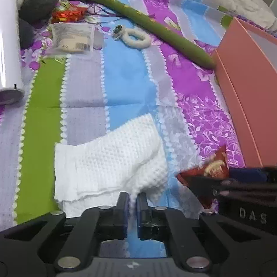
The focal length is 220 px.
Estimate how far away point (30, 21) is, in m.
0.32
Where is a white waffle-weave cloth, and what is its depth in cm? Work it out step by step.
Pixel: (111, 161)
Opposite edges: (55, 187), (164, 150)
Span in the image = sqrt((164 - 55)^2 + (187 - 150)^2) = 115 px
Actual span ≈ 10.1 cm
Distance from the camera = focal length * actual span / span in the image = 220 * 10.1 / 115 = 19.3 cm
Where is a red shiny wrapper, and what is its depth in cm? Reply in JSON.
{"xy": [69, 14], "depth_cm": 35.3}
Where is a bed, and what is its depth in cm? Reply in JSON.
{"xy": [128, 86], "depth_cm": 31.0}
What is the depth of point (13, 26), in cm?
23.5
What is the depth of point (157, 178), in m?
0.17
